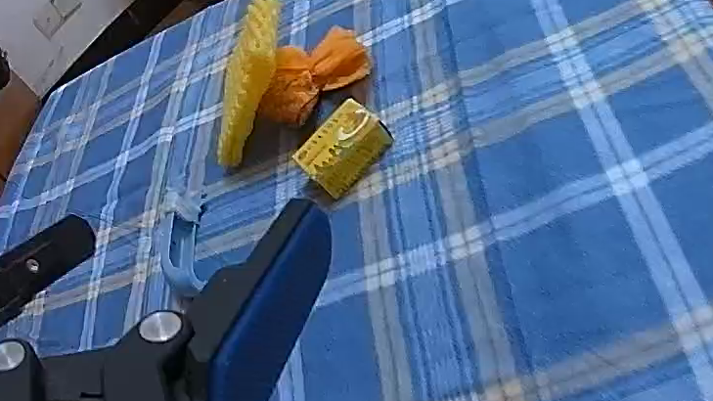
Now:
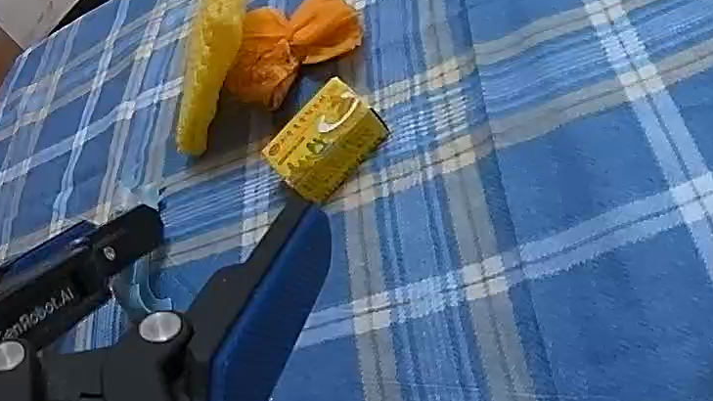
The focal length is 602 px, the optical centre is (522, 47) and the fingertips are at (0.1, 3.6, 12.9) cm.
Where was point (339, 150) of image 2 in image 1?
[355, 153]
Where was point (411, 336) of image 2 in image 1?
[410, 289]
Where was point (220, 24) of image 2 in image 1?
[258, 57]
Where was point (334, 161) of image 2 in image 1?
[352, 161]
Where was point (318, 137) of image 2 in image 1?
[338, 143]
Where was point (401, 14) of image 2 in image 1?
[401, 49]
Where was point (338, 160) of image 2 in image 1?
[355, 161]
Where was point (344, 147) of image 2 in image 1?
[358, 151]
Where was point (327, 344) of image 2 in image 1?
[344, 301]
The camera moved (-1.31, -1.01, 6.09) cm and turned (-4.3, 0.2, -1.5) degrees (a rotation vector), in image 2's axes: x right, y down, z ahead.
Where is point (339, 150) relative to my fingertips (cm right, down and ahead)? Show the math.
Same point in image 1: (355, 153)
Lens distortion: small
With the camera's turn undone = (355, 153) rotated by (4.3, -0.2, 1.5) degrees = (352, 103)
Shift in y = 103 - 150 = -47 px
Pixels from centre = 103 - 47 = 56 px
Depth = (focal length × move down - pixels from centre × move ahead) / shift = (602 × (-1.01) - 56 × 6.09) / (-47) = (-608.02 - 341.04) / (-47) = -949.06 / (-47) = 20.2 cm
Right of the camera ≈ -6.4 cm
Down from the camera ≈ 3.6 cm
From the fingertips = (right, down, depth) - fingertips = (-6.4, 3.6, 20.2) - (0.1, 3.6, 12.9) = (-6.5, 0.0, 7.3) cm
Between the fingers? no
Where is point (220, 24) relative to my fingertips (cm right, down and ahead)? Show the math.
Same point in image 1: (258, 57)
Lens distortion: too large to triangulate
Estimated depth ≈ 20.7 cm
Right of the camera ≈ -11.4 cm
Down from the camera ≈ -0.8 cm
From the fingertips = (right, down, depth) - fingertips = (-11.4, -0.8, 20.7) - (0.1, 3.6, 12.9) = (-11.5, -4.4, 7.8) cm
Between the fingers? no
